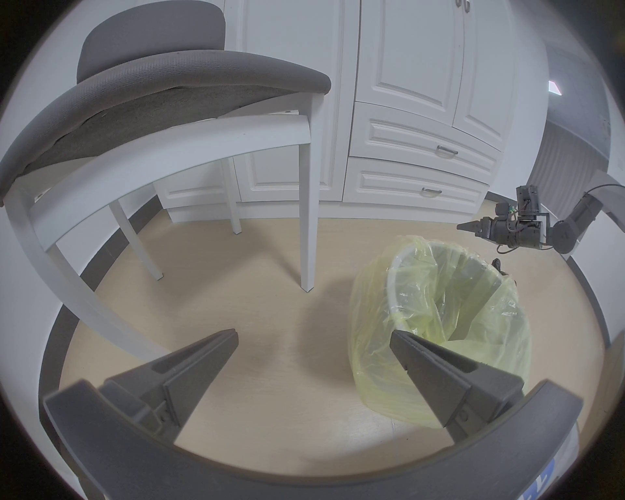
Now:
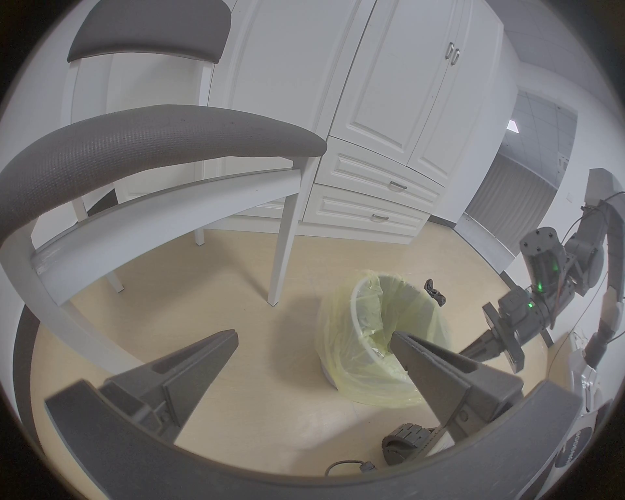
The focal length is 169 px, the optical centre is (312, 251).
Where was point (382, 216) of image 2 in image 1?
[434, 190]
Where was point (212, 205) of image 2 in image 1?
[183, 148]
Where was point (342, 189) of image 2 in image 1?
[382, 160]
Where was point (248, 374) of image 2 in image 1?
[270, 365]
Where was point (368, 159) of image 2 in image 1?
[406, 122]
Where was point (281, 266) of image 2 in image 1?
[308, 241]
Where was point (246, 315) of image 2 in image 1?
[276, 300]
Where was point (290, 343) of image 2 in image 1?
[323, 334]
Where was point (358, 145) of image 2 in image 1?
[391, 107]
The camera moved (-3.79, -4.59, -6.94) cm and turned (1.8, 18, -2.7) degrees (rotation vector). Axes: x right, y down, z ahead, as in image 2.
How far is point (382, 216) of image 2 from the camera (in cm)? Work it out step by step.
In image 1: (434, 190)
Lens distortion: too large to triangulate
Depth ≈ 83.4 cm
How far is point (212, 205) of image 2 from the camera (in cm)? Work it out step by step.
In image 1: (183, 148)
Lens distortion: too large to triangulate
Depth ≈ 13.9 cm
